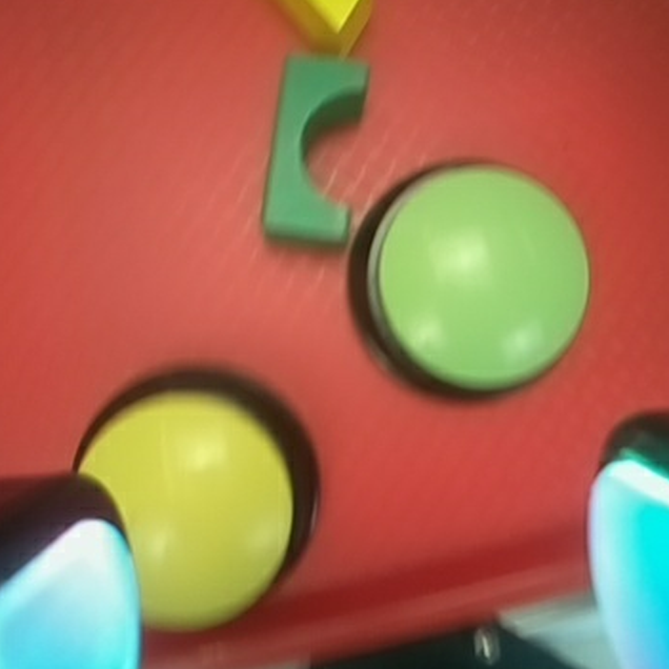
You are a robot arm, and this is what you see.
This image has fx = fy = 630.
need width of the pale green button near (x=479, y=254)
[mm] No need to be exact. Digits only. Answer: 74
